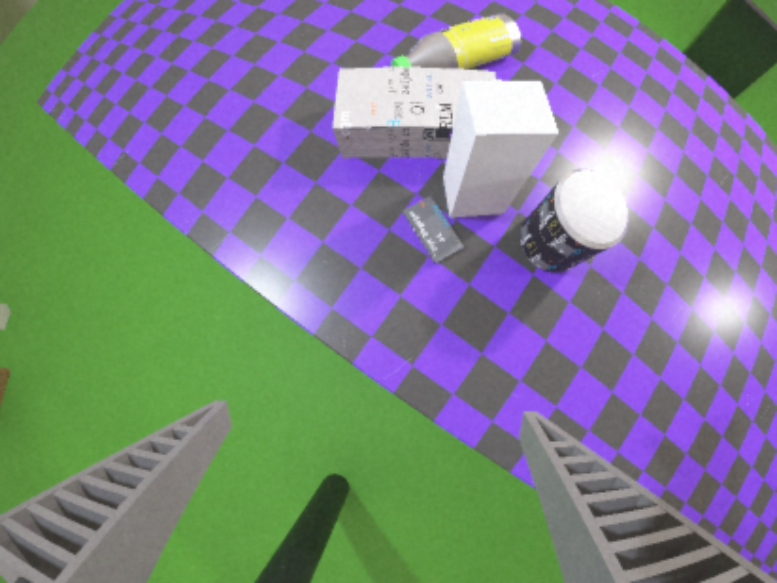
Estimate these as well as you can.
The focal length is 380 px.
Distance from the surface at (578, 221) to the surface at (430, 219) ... 158 mm
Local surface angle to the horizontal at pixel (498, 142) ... 89 deg
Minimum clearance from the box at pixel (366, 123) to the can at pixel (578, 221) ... 77 mm
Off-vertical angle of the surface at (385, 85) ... 90 deg
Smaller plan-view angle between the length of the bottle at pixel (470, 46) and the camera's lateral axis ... 29 deg
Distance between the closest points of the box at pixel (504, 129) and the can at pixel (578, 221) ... 23 mm
